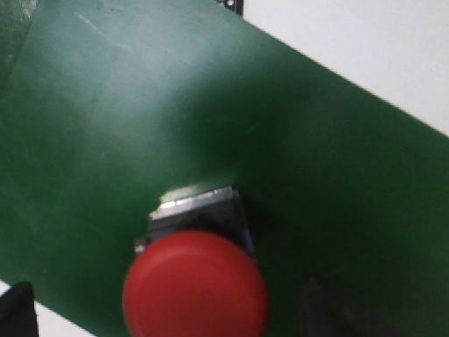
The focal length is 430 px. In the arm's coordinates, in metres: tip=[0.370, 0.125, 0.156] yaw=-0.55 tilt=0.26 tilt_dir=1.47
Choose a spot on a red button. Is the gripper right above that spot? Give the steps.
Red button: pixel (196, 294)
Where the gripper would land: (176, 310)
Gap right in the picture ≈ 0.005 m
Gap up in the picture ≈ 0.005 m
Picture right, in the arm's axes = (cos(yaw), sin(yaw)) = (cos(-0.55), sin(-0.55)) = (0.853, -0.523)
Picture up, in the arm's axes = (-sin(yaw), cos(yaw)) = (0.523, 0.853)
Move = gap right × picture right + gap up × picture up = 0.005 × (0.853, -0.523) + 0.005 × (0.523, 0.853) = (0.007, 0.002) m
Goal = tip + move = (0.370, 0.125) + (0.007, 0.002) = (0.377, 0.127) m
Distance to move = √(0.007² + 0.002²) = 0.007 m
Lined up (within 0.02 m)? 0.007 < 0.02, so yes
